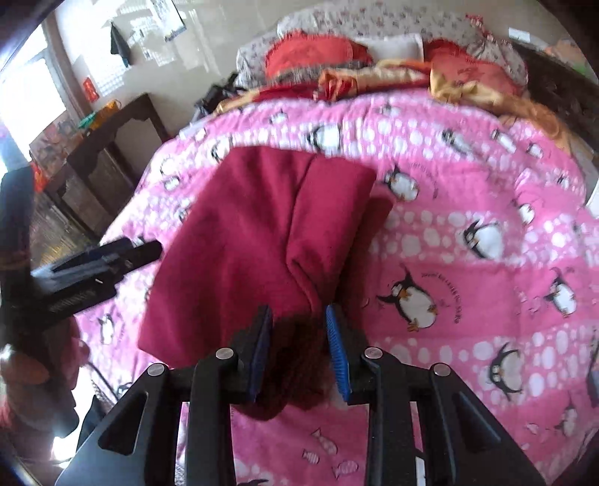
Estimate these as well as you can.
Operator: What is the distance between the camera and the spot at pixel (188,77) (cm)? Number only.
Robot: 106.9
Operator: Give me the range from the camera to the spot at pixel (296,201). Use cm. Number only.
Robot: 19.8
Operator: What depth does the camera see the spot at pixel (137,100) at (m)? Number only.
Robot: 1.084
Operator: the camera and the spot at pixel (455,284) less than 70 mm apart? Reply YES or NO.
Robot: NO
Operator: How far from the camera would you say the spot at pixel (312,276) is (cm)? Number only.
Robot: 14.6
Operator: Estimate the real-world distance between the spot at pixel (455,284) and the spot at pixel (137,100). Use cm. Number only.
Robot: 196.3
